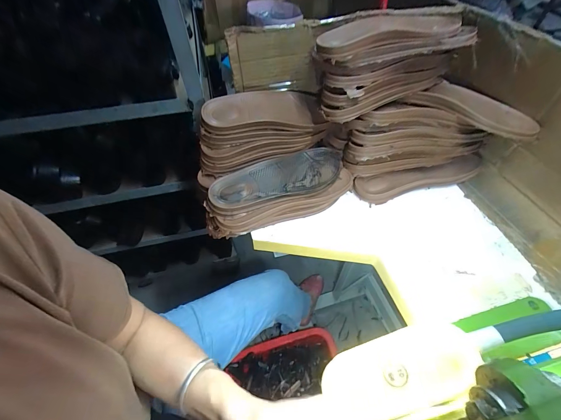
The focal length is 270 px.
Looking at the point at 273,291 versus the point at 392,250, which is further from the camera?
the point at 273,291

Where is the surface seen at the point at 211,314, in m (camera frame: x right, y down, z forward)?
(-0.147, 0.220, 0.576)

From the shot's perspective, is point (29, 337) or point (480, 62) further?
point (480, 62)

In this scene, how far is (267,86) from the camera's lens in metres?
0.633

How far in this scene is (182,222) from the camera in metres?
0.914

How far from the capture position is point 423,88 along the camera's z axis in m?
0.546

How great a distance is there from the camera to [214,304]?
594 millimetres

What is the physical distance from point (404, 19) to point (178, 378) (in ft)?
2.367

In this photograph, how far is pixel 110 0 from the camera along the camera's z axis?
704 mm

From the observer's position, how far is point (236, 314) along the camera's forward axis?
0.583 m

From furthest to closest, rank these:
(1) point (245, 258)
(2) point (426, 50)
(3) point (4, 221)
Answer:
1. (1) point (245, 258)
2. (2) point (426, 50)
3. (3) point (4, 221)

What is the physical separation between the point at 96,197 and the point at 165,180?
0.188 meters

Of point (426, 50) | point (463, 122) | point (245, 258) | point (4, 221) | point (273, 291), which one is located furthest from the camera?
point (245, 258)

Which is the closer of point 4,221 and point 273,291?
point 4,221

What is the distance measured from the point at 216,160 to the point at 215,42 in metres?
0.977

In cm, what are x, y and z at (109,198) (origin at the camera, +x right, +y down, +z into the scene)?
(-48.1, -3.3, 76.7)

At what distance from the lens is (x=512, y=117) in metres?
0.532

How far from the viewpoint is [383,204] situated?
1.816 ft

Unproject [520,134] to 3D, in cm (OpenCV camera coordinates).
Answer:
(42.5, -13.4, 48.2)

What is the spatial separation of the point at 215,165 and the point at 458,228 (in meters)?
0.499

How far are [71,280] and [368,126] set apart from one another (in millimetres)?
526

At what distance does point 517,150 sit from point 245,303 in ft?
2.170

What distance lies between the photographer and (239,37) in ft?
1.873
